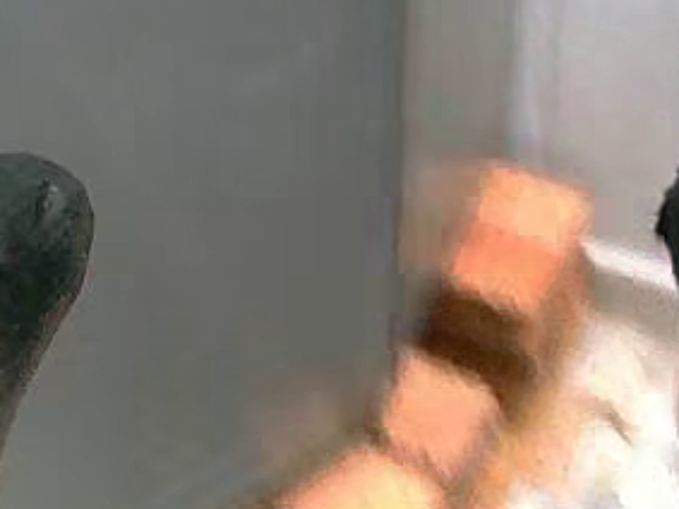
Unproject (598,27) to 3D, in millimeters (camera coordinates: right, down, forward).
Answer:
(242, -213, 895)

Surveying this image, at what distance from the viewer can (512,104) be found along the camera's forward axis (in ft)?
3.24

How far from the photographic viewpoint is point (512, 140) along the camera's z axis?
101.6 centimetres

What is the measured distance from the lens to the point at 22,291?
0.09 metres

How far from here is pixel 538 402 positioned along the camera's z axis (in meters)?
1.02

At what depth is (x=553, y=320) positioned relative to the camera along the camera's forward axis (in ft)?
3.20

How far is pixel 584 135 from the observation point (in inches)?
38.28

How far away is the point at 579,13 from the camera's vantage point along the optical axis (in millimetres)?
894

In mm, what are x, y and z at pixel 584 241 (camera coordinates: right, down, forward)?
(259, -17, 1041)

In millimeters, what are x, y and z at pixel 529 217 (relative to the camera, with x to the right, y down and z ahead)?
(183, -38, 950)

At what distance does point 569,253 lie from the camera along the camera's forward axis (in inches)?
37.73

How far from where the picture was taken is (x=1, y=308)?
0.268ft
